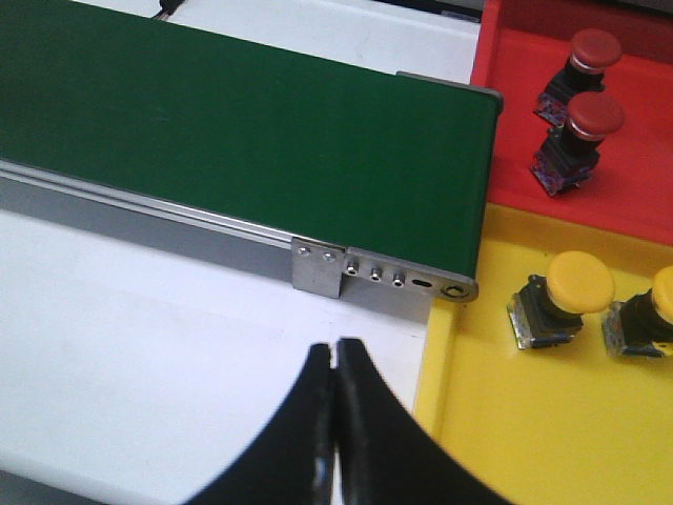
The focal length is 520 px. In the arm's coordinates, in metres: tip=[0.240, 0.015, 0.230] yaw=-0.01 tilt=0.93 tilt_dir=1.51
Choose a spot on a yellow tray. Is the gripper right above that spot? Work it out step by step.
Yellow tray: at (566, 423)
Going straight down, the gripper lands at: (324, 499)
Error right in the picture ≈ 0.149 m
Error up in the picture ≈ 0.040 m
Picture right, in the arm's axes = (cos(yaw), sin(yaw)) = (cos(-0.01), sin(-0.01)) = (1.000, -0.010)
Picture up, in the arm's axes = (-sin(yaw), cos(yaw)) = (0.010, 1.000)
Move = error right · picture right + error up · picture up = 0.149 · (1.000, -0.010) + 0.040 · (0.010, 1.000) = (0.149, 0.039) m
New position = tip + move = (0.240, 0.015) + (0.149, 0.039) = (0.389, 0.054) m
Distance to move = √(0.149² + 0.039²) = 0.154 m
Lined up (within 0.02 m)? 0.154 ≥ 0.02, so no
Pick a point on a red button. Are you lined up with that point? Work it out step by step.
Red button: at (596, 47)
Going straight down, the gripper lands at: (324, 499)
Error right in the picture ≈ 0.199 m
Error up in the picture ≈ 0.288 m
Picture right, in the arm's axes = (cos(yaw), sin(yaw)) = (cos(-0.01), sin(-0.01)) = (1.000, -0.010)
Picture up, in the arm's axes = (-sin(yaw), cos(yaw)) = (0.010, 1.000)
Move = error right · picture right + error up · picture up = 0.199 · (1.000, -0.010) + 0.288 · (0.010, 1.000) = (0.202, 0.286) m
New position = tip + move = (0.240, 0.015) + (0.202, 0.286) = (0.442, 0.301) m
Distance to move = √(0.202² + 0.286²) = 0.350 m
Lined up (within 0.02 m)? 0.350 ≥ 0.02, so no
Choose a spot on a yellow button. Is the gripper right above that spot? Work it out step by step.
Yellow button: at (580, 284)
Going straight down, the gripper lands at: (324, 499)
Error right in the picture ≈ 0.140 m
Error up in the picture ≈ 0.096 m
Picture right, in the arm's axes = (cos(yaw), sin(yaw)) = (cos(-0.01), sin(-0.01)) = (1.000, -0.010)
Picture up, in the arm's axes = (-sin(yaw), cos(yaw)) = (0.010, 1.000)
Move = error right · picture right + error up · picture up = 0.140 · (1.000, -0.010) + 0.096 · (0.010, 1.000) = (0.141, 0.095) m
New position = tip + move = (0.240, 0.015) + (0.141, 0.095) = (0.381, 0.110) m
Distance to move = √(0.141² + 0.095²) = 0.170 m
Lined up (within 0.02 m)? 0.170 ≥ 0.02, so no
